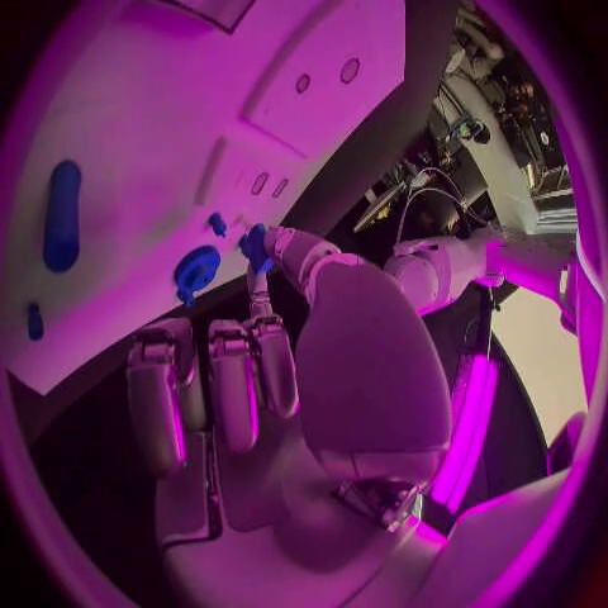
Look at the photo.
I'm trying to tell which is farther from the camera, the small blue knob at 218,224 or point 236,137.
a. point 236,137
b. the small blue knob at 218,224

b. the small blue knob at 218,224

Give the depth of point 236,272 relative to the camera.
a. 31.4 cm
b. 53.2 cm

a. 31.4 cm

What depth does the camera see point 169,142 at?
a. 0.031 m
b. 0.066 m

b. 0.066 m

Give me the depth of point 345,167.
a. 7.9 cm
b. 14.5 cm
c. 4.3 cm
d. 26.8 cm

d. 26.8 cm

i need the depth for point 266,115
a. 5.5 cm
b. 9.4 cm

b. 9.4 cm

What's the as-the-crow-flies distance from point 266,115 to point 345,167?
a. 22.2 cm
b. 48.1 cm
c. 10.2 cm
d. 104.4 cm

a. 22.2 cm

